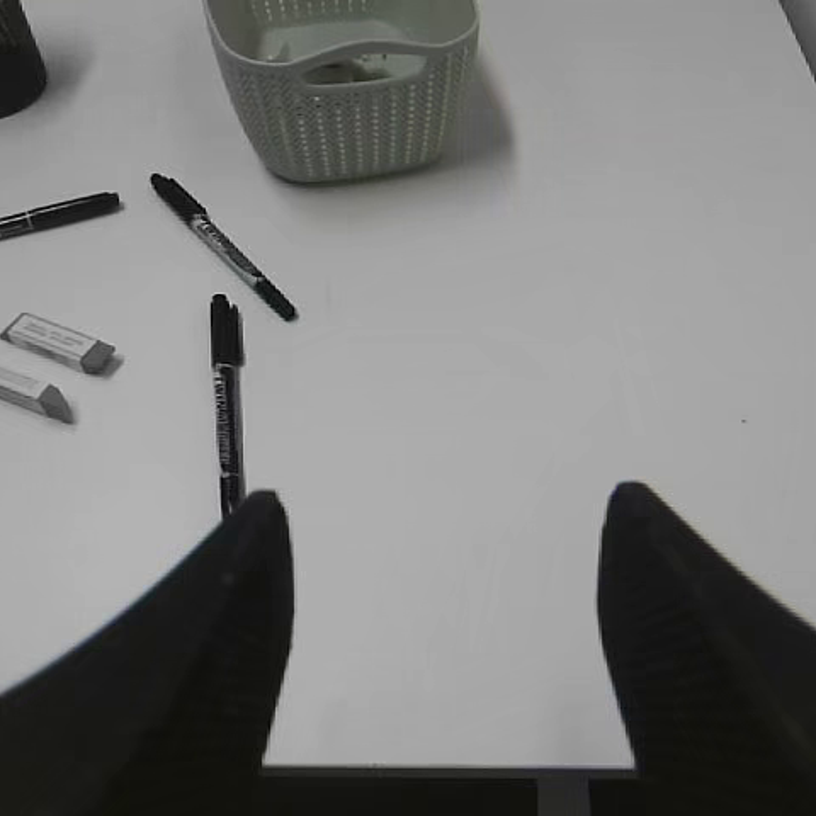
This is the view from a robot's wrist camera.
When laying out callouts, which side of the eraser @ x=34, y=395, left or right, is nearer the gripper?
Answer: right
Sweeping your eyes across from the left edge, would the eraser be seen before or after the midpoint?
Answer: before
